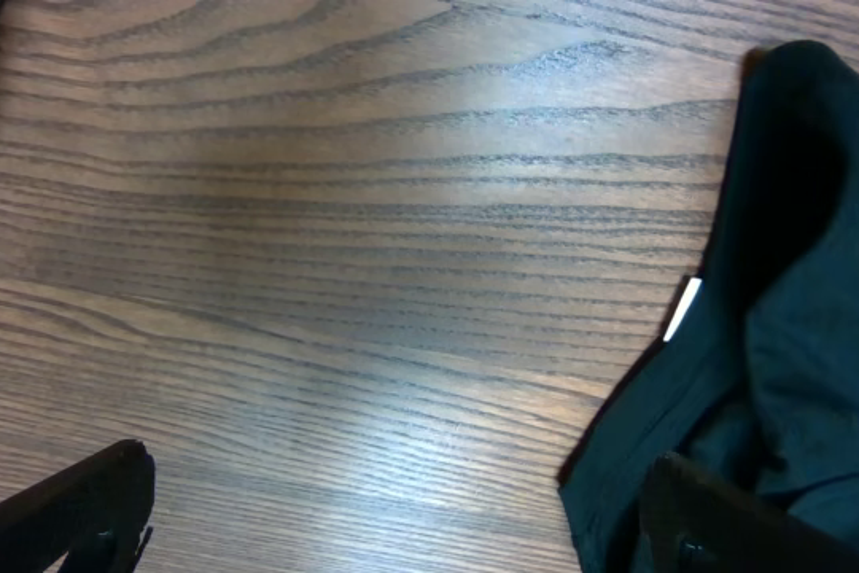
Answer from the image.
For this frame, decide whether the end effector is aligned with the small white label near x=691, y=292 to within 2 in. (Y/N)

N

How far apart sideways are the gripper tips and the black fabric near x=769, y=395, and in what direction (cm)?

Lining my fingers up with the black fabric near x=769, y=395 takes a sideways move of 14.4 cm to the right.

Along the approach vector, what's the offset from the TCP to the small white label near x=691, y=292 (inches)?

Ignoring sideways offset, the small white label near x=691, y=292 is ahead of the fingertips along the approach axis by 4.0 in.

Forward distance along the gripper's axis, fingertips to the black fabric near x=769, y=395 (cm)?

The gripper's remaining advance to be level with the black fabric near x=769, y=395 is 9.1 cm.

